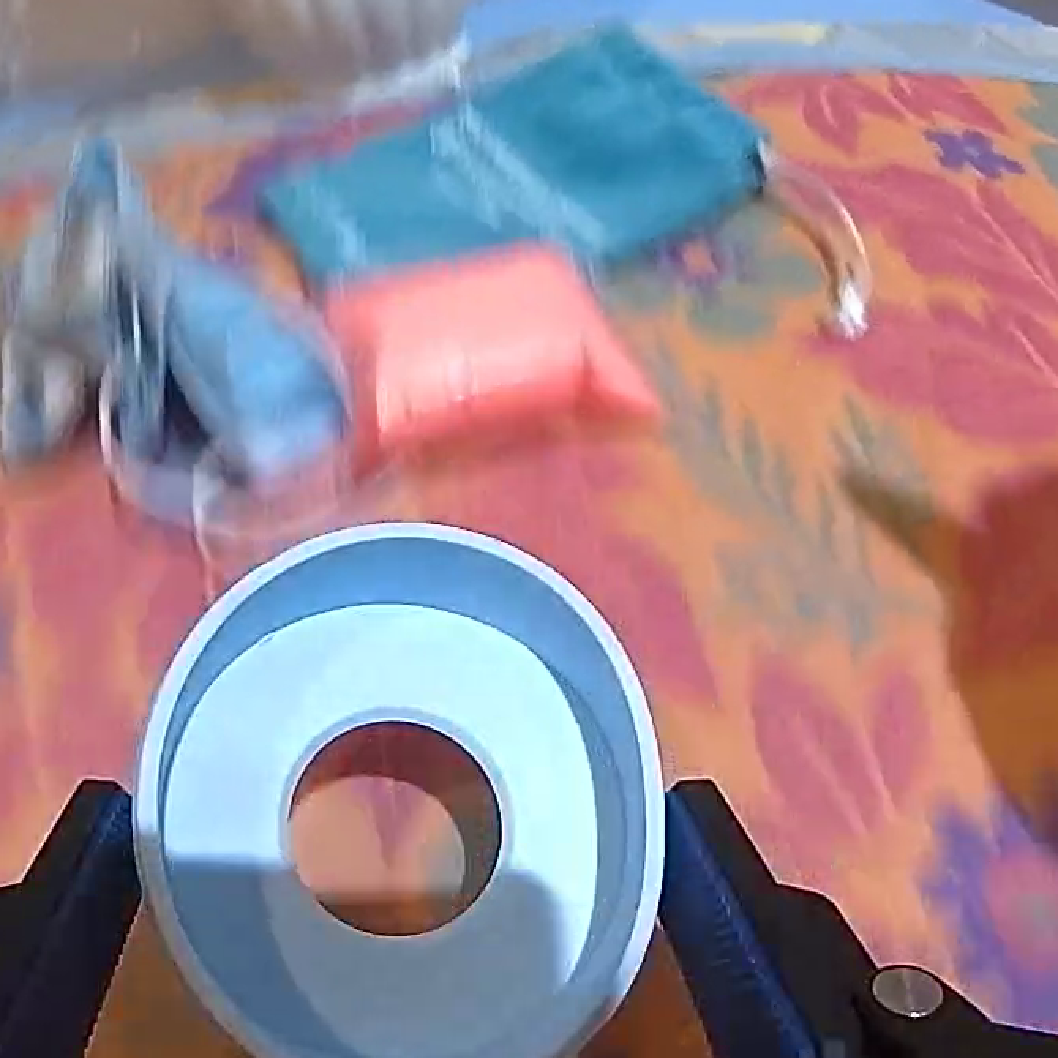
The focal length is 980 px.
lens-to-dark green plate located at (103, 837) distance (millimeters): Not visible.
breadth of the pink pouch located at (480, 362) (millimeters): 54
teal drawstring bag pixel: (517, 161)
